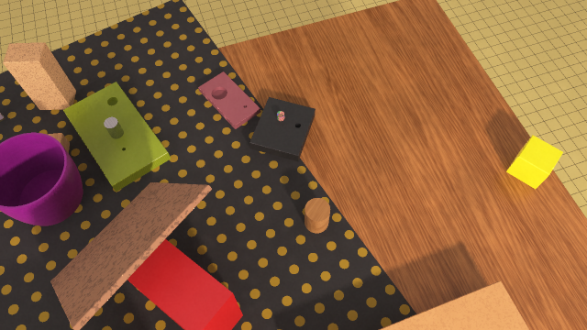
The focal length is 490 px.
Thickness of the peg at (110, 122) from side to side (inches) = 0.6 in
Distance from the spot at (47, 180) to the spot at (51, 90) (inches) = 4.3 in
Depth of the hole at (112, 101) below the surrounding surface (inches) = 0.3 in
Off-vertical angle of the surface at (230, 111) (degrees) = 89 degrees
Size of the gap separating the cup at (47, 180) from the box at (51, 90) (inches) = 3.1 in
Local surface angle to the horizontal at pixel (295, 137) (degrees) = 0 degrees
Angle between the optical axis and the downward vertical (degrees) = 29 degrees
